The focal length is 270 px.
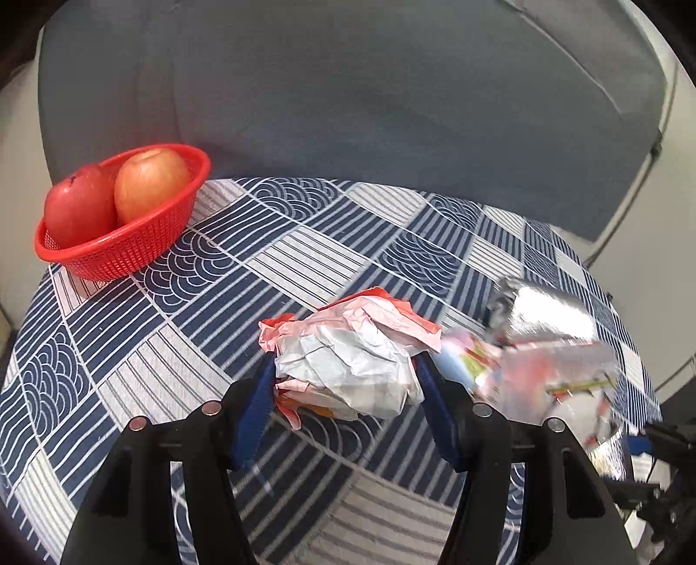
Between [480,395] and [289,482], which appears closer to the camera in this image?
[289,482]

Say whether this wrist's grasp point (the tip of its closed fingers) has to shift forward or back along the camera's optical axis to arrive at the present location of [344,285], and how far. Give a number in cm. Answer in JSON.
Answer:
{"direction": "forward", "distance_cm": 7.6}

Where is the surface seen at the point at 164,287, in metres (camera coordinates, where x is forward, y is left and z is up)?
(0.167, 0.138, 0.002)

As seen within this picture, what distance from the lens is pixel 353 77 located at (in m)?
0.21

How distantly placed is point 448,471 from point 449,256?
0.669 ft

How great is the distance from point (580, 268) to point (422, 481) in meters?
0.47

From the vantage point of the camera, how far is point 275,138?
0.808ft

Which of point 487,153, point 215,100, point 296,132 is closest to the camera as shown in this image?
point 215,100

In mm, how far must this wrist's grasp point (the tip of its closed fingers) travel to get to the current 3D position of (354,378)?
39

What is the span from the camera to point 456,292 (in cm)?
22.9

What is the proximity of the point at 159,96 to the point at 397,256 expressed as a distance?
11.83 inches

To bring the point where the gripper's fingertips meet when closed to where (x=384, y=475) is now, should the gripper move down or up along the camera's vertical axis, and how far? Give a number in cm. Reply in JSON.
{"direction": "down", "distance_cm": 6.5}

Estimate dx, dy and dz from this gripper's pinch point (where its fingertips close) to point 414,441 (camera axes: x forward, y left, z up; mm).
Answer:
(5, -38, -53)

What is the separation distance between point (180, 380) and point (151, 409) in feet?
0.09

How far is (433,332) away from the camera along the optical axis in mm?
104

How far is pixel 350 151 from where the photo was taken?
27.7cm

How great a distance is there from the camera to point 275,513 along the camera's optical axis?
0.311 ft

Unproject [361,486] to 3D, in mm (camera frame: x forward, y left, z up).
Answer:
(113, -6, -103)

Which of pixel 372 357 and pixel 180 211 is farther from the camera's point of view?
pixel 180 211

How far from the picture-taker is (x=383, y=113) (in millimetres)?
245

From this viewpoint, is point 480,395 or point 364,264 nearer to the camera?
point 480,395

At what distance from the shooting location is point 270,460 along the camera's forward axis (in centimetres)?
11.4

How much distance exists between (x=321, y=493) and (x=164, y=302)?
159mm

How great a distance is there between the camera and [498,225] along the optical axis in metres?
0.35

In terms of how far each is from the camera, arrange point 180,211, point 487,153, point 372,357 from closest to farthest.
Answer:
point 372,357 → point 180,211 → point 487,153

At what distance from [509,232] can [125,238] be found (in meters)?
0.45

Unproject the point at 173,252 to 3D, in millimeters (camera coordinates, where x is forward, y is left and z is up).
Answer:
(190, 148, 32)
